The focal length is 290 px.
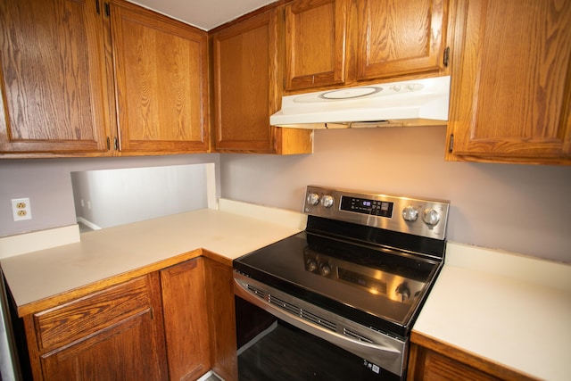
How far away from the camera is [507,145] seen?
0.93 metres

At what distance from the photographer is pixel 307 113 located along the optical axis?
1246mm

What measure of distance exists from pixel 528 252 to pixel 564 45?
76 cm

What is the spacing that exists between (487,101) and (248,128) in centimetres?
112

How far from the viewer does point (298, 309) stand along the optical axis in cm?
107

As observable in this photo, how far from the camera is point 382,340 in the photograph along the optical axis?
876 mm

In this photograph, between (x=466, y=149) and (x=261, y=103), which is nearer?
(x=466, y=149)

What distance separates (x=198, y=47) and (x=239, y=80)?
372mm

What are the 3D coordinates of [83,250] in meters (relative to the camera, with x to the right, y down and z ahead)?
(-1.02, 0.30, 1.46)

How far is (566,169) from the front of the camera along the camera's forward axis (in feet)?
3.43

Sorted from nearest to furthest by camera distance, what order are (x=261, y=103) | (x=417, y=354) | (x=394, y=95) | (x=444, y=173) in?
(x=417, y=354)
(x=394, y=95)
(x=444, y=173)
(x=261, y=103)

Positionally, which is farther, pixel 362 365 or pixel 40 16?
pixel 40 16

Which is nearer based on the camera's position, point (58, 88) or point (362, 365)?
point (362, 365)

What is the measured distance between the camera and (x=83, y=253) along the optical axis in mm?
1414

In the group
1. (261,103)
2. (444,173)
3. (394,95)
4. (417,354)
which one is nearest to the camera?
(417,354)

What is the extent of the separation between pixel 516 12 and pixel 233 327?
5.34ft

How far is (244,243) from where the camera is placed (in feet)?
5.08

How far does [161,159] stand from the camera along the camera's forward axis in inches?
75.7

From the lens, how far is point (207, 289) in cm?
152

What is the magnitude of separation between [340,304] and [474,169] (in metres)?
0.82

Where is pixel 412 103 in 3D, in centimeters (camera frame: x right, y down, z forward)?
(46, -31, 105)

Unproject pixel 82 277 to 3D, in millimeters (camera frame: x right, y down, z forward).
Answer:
(-827, 353, 1179)

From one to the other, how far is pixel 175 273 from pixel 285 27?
1306mm
